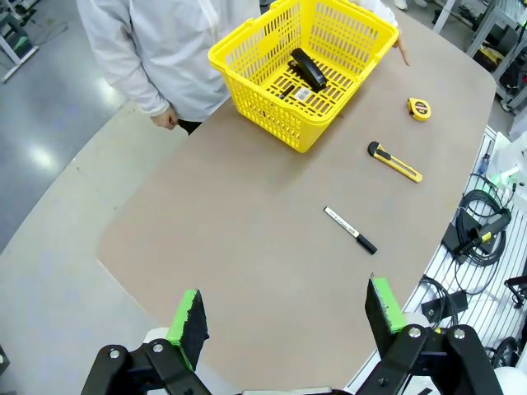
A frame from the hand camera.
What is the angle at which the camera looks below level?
~71 degrees
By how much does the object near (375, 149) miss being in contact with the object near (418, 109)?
~13.6 centimetres
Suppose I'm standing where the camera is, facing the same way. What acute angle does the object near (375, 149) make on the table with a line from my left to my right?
~37 degrees
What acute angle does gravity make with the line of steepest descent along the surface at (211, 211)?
~90 degrees
